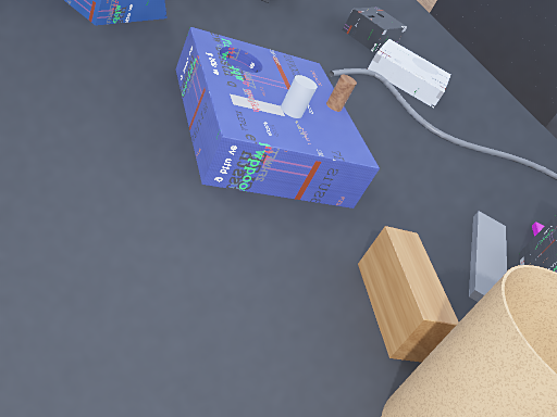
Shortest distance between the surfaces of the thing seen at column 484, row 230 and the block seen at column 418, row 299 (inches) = 2.7 in
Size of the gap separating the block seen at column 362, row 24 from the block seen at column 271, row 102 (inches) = 9.8 in
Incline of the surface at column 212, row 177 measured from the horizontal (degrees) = 90 deg
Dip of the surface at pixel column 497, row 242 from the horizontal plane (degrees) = 0 deg
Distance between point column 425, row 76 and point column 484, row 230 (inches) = 10.7 in
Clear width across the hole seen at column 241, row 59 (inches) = 1.5 in
